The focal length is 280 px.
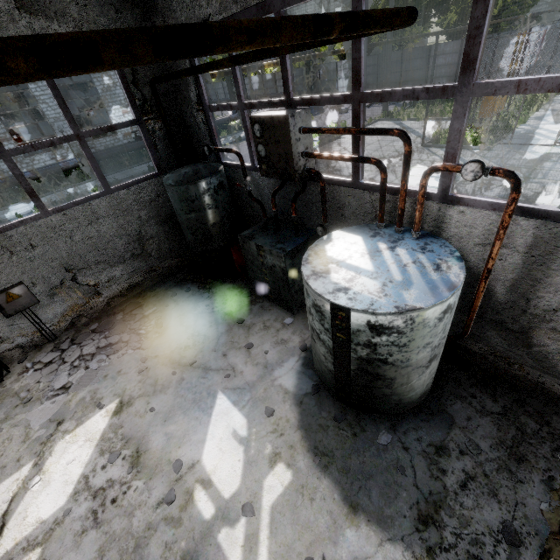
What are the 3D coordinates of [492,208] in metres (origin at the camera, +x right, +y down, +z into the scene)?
(2.52, -0.85, 3.33)

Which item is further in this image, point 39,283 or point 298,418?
point 39,283

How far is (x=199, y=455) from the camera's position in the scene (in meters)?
4.14

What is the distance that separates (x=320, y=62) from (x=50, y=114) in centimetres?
3456

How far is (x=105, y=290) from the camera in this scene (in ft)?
23.6

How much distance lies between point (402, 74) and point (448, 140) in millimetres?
36891

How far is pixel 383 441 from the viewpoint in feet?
12.7

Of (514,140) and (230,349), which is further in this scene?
(514,140)

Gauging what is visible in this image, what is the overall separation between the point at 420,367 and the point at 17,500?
19.6 feet

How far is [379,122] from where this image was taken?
20.6 m

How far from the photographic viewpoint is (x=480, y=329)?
4.20m

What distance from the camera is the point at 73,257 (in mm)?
6441

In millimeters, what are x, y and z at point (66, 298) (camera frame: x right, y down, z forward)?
(-5059, 447, 6648)

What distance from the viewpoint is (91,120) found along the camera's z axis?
31.9m

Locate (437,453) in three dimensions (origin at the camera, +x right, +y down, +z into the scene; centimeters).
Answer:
(209, 230, 370)

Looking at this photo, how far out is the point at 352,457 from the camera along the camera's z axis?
12.5ft

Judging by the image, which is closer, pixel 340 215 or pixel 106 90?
pixel 340 215

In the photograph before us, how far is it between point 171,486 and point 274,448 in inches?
58.5

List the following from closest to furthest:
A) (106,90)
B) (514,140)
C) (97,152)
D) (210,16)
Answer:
(210,16)
(514,140)
(97,152)
(106,90)

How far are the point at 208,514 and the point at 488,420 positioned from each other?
3979 millimetres

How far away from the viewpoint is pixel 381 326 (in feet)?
10.1

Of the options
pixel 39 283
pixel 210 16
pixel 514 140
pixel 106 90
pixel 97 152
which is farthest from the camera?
pixel 106 90

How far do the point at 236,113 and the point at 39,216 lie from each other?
27.5 meters
